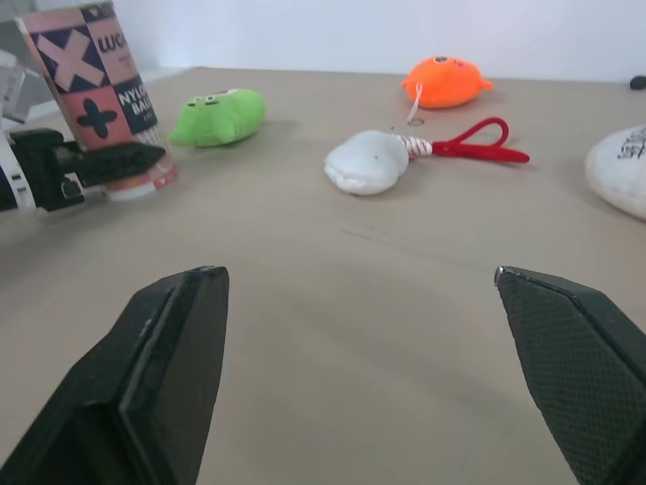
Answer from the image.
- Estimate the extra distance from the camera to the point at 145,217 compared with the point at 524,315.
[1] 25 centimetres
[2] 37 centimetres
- 1
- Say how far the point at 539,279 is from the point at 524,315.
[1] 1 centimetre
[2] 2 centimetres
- 1
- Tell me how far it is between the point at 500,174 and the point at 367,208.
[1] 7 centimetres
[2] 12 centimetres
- 2
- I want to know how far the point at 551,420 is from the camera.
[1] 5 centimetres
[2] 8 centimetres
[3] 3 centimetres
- 2
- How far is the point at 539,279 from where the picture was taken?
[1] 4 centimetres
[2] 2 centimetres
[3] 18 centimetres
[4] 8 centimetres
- 4
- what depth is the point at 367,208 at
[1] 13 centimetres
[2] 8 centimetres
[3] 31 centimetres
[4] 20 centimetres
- 3
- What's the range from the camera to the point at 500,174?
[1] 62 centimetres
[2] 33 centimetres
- 2
